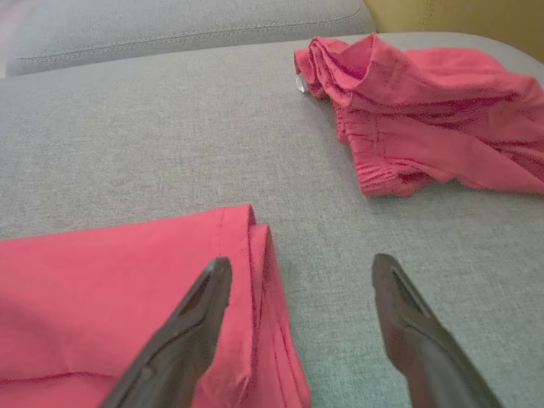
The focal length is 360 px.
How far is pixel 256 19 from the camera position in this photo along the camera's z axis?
513mm

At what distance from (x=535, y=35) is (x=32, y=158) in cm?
63.3

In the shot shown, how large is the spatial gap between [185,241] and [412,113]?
0.437 ft

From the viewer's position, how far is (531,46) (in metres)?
0.513

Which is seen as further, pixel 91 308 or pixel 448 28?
pixel 448 28

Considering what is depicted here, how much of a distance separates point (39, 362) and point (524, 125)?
0.837 ft

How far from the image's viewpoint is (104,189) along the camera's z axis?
218mm

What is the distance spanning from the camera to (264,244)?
0.160 m

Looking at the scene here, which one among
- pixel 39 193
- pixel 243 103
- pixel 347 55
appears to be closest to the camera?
pixel 347 55

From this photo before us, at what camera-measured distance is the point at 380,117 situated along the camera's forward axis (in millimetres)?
188

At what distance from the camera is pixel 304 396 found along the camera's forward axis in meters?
0.129

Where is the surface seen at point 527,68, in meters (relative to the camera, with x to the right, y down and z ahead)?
(0.246, -0.131, 0.335)

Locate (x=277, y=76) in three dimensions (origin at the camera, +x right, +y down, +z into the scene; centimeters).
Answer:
(0.5, -10.7, 31.1)

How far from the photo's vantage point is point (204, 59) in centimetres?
35.3

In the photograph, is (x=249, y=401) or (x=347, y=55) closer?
(x=249, y=401)

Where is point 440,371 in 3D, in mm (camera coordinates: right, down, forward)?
(33, 33, 65)

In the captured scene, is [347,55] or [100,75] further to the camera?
[100,75]

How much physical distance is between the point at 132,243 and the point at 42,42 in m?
0.491

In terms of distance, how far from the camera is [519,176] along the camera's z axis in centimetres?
18.9

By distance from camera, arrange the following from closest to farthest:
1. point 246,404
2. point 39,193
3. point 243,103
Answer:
1. point 246,404
2. point 39,193
3. point 243,103

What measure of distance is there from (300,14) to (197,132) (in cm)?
35.5

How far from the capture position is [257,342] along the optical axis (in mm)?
140

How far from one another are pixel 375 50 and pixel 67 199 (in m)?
0.185
